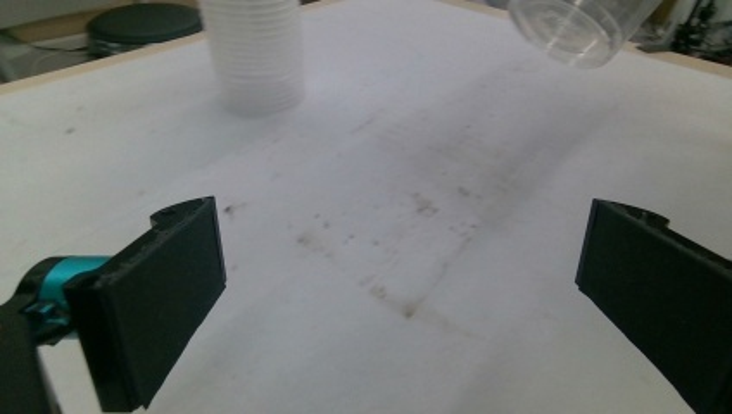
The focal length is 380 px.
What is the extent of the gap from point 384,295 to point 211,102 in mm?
228

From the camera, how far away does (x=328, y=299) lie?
0.594 feet

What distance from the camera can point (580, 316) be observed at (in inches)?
7.17

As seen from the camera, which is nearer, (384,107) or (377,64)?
(384,107)

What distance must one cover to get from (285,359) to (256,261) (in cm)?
5.7

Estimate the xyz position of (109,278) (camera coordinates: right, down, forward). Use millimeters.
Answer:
(-40, 11, 58)

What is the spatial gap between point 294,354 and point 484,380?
0.08 metres

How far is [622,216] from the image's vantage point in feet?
0.28

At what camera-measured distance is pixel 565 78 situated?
0.39 m

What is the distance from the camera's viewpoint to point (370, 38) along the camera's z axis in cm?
43.9

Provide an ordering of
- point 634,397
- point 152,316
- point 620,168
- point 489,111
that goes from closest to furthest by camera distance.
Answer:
point 152,316 < point 634,397 < point 620,168 < point 489,111

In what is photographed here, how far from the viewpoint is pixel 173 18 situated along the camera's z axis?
1.05m

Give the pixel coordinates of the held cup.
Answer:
(579,26)

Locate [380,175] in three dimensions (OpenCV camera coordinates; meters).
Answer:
(0.010, -0.022, 0.253)

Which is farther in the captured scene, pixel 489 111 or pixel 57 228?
pixel 489 111

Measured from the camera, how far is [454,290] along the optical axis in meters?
0.19

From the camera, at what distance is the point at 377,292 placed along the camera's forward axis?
18.6cm

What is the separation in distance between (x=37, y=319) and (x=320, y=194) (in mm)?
178
